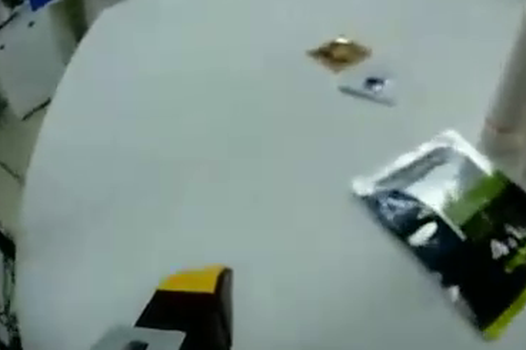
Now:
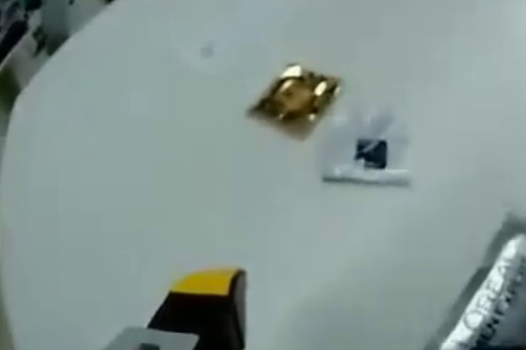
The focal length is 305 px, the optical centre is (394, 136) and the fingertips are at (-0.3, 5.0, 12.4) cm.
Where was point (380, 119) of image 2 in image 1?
[387, 73]
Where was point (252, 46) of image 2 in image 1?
[315, 20]
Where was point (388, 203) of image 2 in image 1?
[375, 109]
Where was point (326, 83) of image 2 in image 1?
[363, 49]
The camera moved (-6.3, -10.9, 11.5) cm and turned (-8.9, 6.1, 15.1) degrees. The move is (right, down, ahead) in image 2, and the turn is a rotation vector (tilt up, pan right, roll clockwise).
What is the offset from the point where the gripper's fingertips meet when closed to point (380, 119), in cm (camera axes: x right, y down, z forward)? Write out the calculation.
In image 1: (387, 73)
Lens distortion: small
Corrected for the turn = (387, 73) rotated by (8.9, -6.1, -15.1) degrees = (330, 30)
Parallax in y = 30 - 119 = -89 px
Pixels from centre = 30 - 136 = -106 px
Depth = (focal length × move down - pixels from centre × move ahead) / parallax = (305 × (-10.9) - (-106) × 11.5) / (-89) = (-3324.5 - (-1219)) / (-89) = -2105.5 / (-89) = 23.7 cm
Right of the camera = (x - centre x) × depth / focal length = (380 - 394) × 23.7 / 305 = -1.1 cm
Down from the camera = (y - centre y) × depth / focal length = (119 - 136) × 23.7 / 305 = -1.3 cm
Offset = (right, down, depth) - fingertips = (-1.1, -1.3, 23.7) - (-0.3, 5.0, 12.4) = (-0.8, -6.3, 11.3) cm
If I closed now, would that point be between the fingertips? no
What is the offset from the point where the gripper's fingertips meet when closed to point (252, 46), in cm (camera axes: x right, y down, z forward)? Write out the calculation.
In image 1: (315, 20)
Lens distortion: large, but it has little effect on this depth
Corrected for the turn = (315, 20) rotated by (8.9, -6.1, -15.1) degrees = (235, -11)
Parallax in y = -11 - 46 = -57 px
Pixels from centre = -11 - 136 = -147 px
Depth = (focal length × move down - pixels from centre × move ahead) / parallax = (305 × (-10.9) - (-147) × 11.5) / (-57) = (-3324.5 - (-1690.5)) / (-57) = -1634 / (-57) = 28.7 cm
Right of the camera ≈ -15.1 cm
Down from the camera ≈ -9.4 cm
Offset = (right, down, depth) - fingertips = (-15.1, -9.4, 28.7) - (-0.3, 5.0, 12.4) = (-14.8, -14.4, 16.3) cm
If I closed now, would that point be between the fingertips? no
